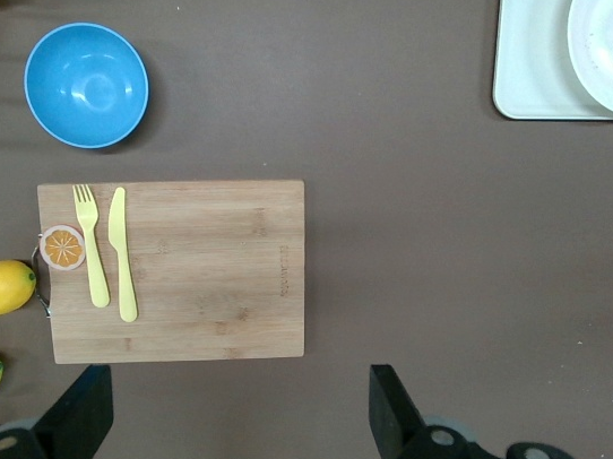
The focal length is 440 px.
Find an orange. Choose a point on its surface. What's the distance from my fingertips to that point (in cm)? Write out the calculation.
Where the fingertips would meet: at (241, 375), depth ≈ 16.4 cm
Orange: at (60, 243), depth ≈ 54.6 cm
Ahead = object depth - fingertip depth = 54.6 - 16.4 = 38.2 cm
Right of the fingertips ≈ -25.1 cm
Down from the fingertips ≈ -2.0 cm
Total distance = √(ahead² + right² + down²) = √(38.2² + (-25.1)² + (-2.0)²) = 45.8 cm
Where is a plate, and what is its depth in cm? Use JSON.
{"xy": [598, 7], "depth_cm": 54.7}
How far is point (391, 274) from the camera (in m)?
0.589
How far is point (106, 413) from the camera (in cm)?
14.5
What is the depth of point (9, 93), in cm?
53.1
